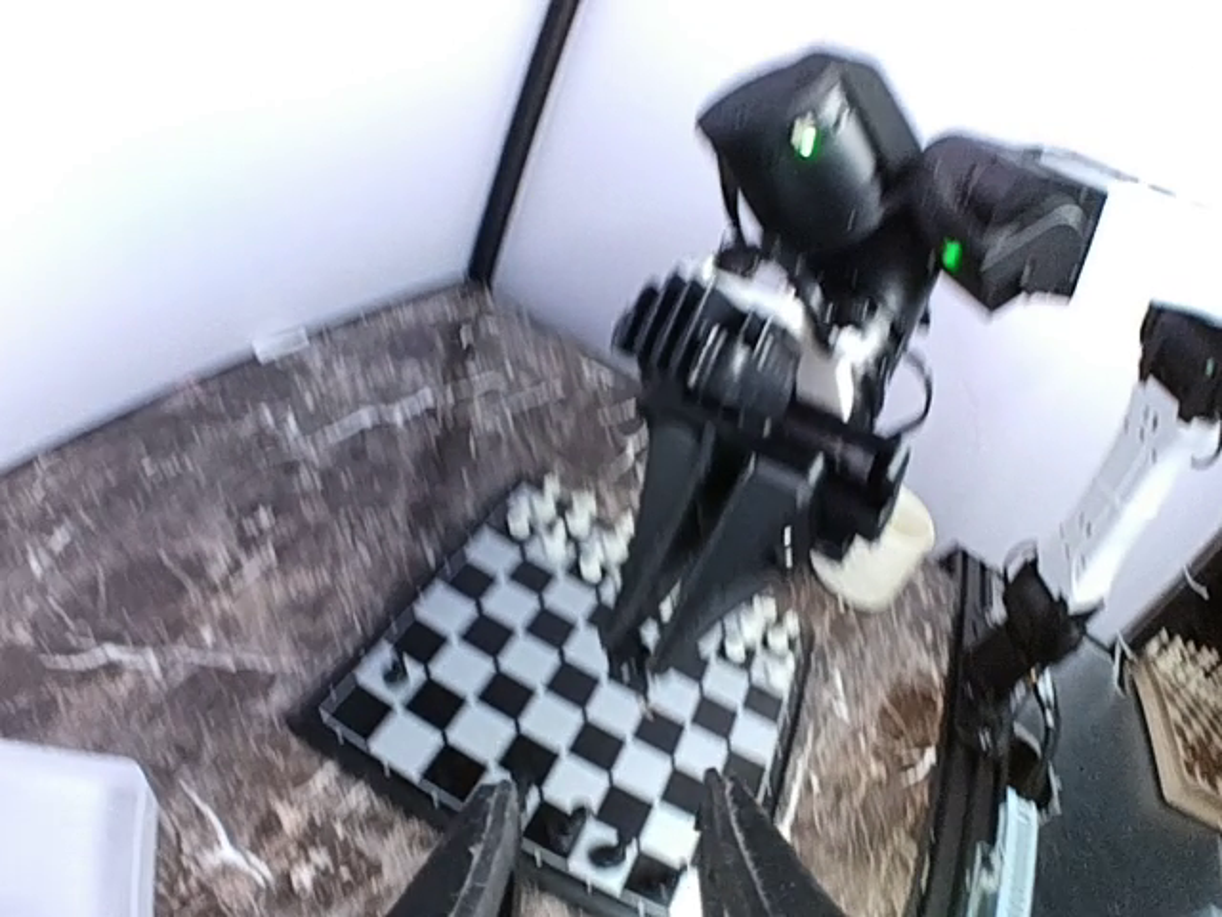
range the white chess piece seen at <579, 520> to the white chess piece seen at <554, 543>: 2.9 centimetres
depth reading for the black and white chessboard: 39.3 centimetres
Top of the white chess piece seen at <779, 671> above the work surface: 1.7 centimetres
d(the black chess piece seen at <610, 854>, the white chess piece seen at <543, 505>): 27.3 centimetres
